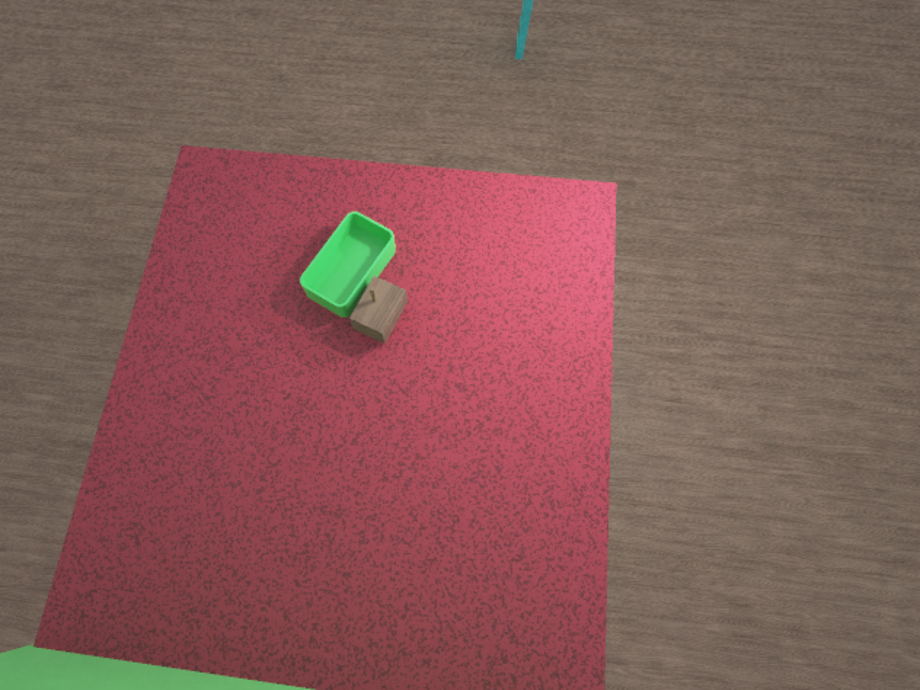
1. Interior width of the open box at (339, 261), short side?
around 9.7 centimetres
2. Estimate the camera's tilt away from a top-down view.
around 19 degrees
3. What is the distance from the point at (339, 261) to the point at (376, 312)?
around 16.2 centimetres
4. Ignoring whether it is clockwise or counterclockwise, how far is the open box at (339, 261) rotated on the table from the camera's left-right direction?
around 59 degrees
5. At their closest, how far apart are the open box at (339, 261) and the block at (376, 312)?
around 1.1 centimetres
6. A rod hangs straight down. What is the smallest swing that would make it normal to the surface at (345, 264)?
around 0 degrees
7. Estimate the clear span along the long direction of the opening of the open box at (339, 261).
around 17.6 centimetres
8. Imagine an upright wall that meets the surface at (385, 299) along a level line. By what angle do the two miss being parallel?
around 89 degrees
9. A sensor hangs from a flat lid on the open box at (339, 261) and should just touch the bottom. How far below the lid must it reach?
around 4.8 centimetres
